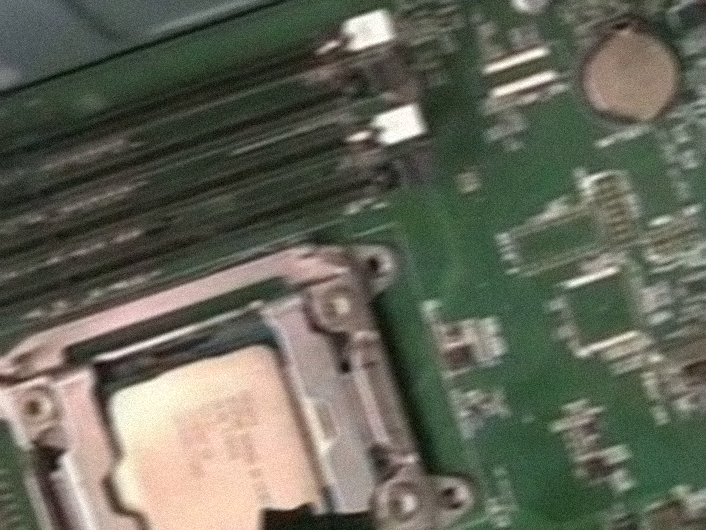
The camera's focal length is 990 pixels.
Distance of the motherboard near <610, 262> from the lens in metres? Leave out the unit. 0.236
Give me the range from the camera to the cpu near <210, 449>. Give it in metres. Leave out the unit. 0.222
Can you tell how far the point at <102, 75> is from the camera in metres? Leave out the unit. 0.218
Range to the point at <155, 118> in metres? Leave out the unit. 0.219
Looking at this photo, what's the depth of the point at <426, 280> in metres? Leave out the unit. 0.232
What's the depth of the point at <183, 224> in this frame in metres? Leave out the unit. 0.223
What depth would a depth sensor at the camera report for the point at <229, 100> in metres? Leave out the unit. 0.220
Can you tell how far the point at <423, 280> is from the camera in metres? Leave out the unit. 0.232
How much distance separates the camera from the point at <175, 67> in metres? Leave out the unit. 0.219
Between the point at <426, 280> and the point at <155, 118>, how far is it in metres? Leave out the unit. 0.073
